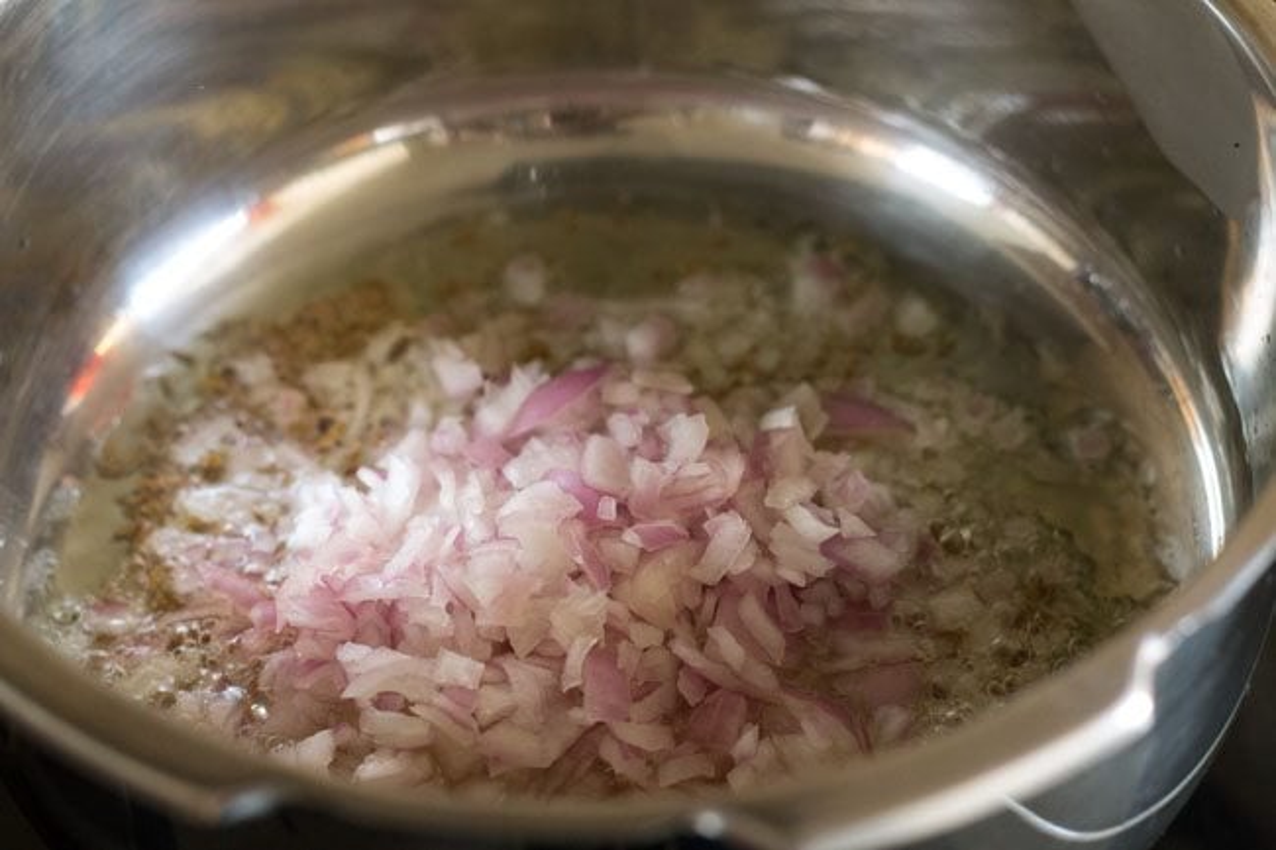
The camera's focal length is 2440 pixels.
The range from the camera to point (x=1033, y=550) is 12.0 inches.
Measured point to point, the finely chopped red onion at (x=574, y=556) and point (x=903, y=436) are 2.0 inches apart.
The depth of the finely chopped red onion at (x=574, y=556) is 11.4 inches.
In camera coordinates, point (x=796, y=360) has a depth of 12.9 inches.
The distance from the camera to point (x=903, y=436) is 12.4 inches.
